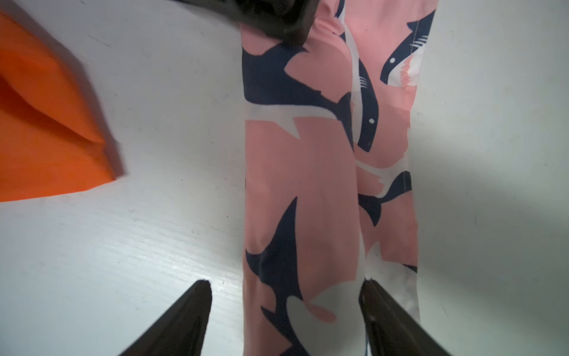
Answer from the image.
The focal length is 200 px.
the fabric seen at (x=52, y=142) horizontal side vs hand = left
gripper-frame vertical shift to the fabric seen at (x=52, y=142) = up by 0.051 m
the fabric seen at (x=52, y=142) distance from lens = 0.120 m
